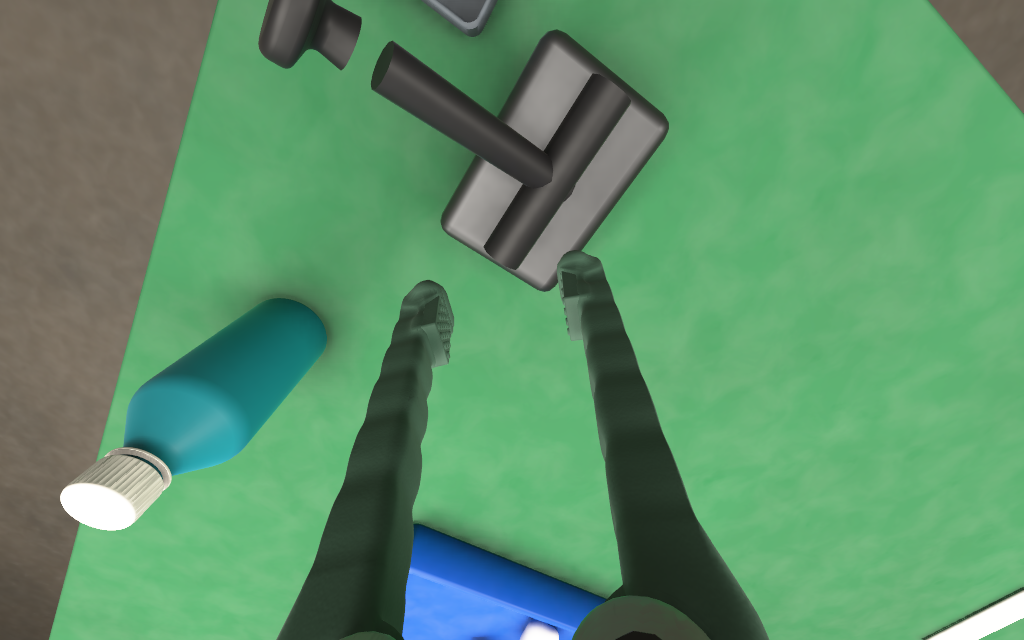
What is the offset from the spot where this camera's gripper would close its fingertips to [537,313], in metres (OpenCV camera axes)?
(0.026, 0.006, 0.169)

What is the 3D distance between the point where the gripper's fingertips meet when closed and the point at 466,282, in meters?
0.161

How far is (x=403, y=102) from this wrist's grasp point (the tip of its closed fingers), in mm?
90

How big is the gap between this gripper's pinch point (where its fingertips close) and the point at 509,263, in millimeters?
68

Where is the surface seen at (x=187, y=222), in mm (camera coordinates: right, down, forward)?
(-252, -76, 304)

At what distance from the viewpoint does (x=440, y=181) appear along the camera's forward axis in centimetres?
29.4

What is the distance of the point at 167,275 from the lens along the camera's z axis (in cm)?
32.3

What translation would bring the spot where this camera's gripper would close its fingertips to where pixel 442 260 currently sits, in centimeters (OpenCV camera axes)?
(-5.3, -3.7, 14.7)

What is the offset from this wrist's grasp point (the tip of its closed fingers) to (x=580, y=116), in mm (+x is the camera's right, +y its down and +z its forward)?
(39, -95, 32)

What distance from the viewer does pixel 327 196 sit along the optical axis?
297mm

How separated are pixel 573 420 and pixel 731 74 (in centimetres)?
30.9

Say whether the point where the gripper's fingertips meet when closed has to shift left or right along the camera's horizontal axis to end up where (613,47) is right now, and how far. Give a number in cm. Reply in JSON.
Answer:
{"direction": "right", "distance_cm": 7.1}

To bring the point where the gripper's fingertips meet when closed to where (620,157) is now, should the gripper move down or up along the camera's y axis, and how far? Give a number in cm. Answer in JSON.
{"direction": "up", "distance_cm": 8.3}

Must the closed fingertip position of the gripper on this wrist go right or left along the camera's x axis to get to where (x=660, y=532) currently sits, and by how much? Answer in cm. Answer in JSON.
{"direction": "right", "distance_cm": 2.6}

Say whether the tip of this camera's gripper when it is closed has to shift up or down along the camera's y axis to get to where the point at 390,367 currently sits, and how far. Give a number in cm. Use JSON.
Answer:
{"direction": "down", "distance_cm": 2.6}

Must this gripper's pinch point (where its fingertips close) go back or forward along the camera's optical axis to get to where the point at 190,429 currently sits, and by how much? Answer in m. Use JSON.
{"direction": "forward", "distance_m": 0.041}

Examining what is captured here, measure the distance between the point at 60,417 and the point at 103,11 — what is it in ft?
4.038

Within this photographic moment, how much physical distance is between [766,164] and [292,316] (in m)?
0.382

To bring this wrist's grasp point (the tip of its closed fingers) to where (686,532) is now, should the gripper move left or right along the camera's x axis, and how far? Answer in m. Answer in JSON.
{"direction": "right", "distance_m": 0.029}

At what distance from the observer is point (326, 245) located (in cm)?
31.4
